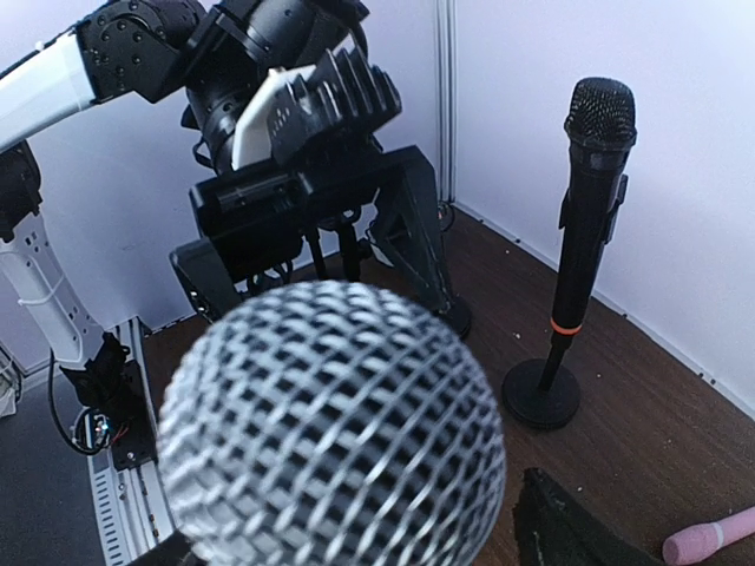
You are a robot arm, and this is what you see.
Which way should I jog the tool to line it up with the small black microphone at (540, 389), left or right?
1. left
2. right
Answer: 2. right
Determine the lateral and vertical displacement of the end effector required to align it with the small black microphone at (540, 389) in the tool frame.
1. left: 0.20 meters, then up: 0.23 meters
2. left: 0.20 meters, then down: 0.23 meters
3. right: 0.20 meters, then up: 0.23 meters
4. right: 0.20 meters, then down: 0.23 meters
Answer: 4. right: 0.20 meters, then down: 0.23 meters
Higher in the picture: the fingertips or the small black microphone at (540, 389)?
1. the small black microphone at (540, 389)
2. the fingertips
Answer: 1. the small black microphone at (540, 389)
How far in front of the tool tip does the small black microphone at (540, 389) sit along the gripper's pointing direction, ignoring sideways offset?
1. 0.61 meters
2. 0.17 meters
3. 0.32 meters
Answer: 3. 0.32 meters
